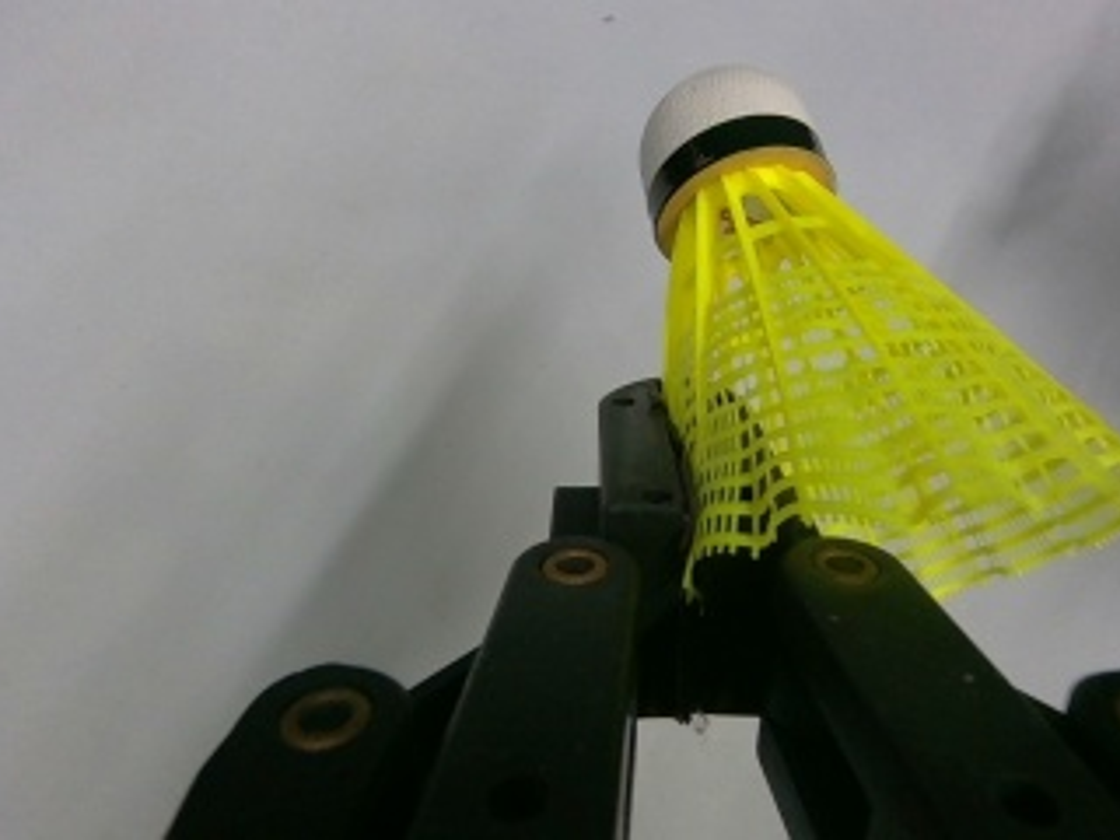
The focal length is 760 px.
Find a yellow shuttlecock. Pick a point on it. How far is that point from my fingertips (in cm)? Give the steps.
Where the fingertips would meet: pixel (660, 470), depth ≈ 11.4 cm
Yellow shuttlecock: pixel (876, 425), depth ≈ 8.7 cm
Forward = object depth - fingertip depth = 8.7 - 11.4 = -2.7 cm
Right of the fingertips ≈ 2.3 cm
Down from the fingertips ≈ -0.7 cm
Distance = √(forward² + right² + down²) = √((-2.7)² + 2.3² + (-0.7)²) = 3.6 cm
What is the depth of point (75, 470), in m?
0.198
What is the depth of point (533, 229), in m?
0.227
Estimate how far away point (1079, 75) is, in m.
0.258
